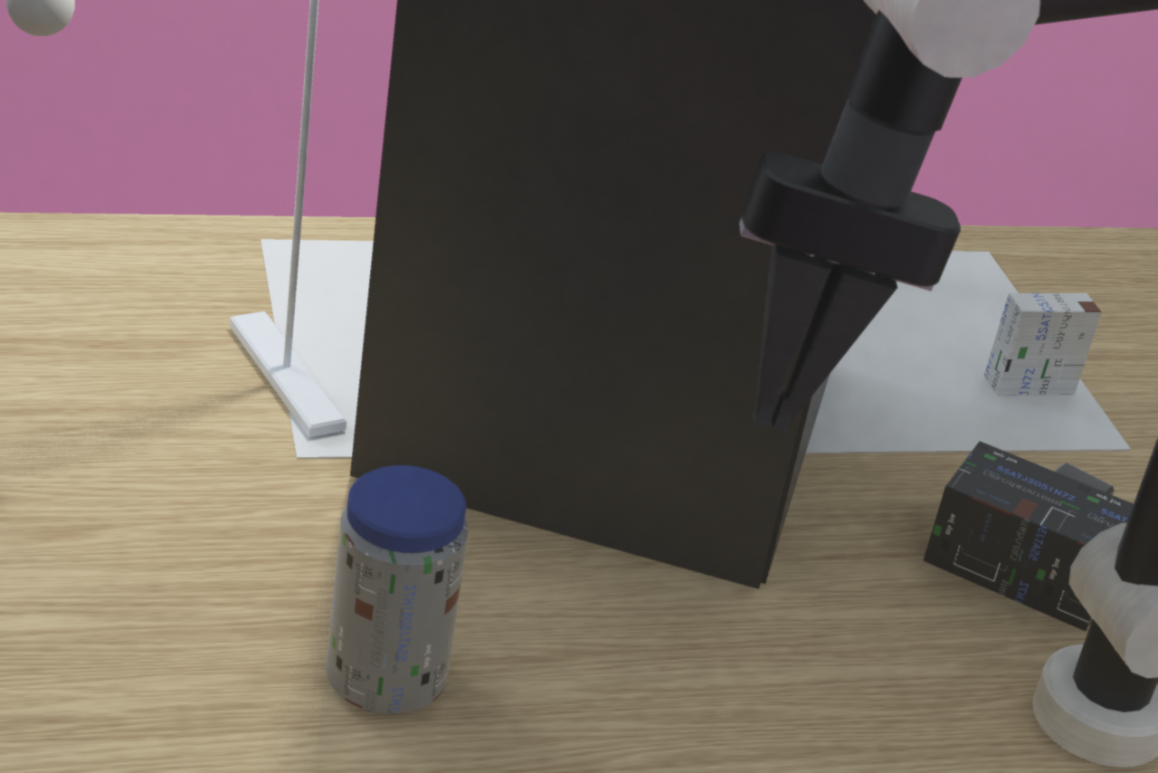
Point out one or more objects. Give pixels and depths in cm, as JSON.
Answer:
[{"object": "jar", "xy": [396, 589], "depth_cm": 122.9}]

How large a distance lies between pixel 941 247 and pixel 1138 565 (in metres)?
0.328

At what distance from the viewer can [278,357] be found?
1586 millimetres

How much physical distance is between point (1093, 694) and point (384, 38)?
10.601ft

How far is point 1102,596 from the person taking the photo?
4.295 ft

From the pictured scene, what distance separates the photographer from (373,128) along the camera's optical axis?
13.080ft

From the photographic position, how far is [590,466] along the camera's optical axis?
56.39 inches

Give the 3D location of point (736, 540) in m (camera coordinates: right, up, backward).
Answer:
(0.111, -0.108, -1.432)

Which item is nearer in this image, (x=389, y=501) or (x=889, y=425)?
(x=389, y=501)

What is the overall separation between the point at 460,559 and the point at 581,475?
0.209m

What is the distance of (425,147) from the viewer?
133.6cm

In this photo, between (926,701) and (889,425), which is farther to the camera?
(889,425)

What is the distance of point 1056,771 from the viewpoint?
4.385 feet

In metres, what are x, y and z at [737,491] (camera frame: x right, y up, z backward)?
(0.109, -0.072, -1.411)

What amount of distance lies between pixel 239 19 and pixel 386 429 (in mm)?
3024

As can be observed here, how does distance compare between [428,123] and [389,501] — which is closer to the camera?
[389,501]

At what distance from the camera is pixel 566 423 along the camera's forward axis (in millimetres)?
1419

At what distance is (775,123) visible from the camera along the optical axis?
1.264 metres
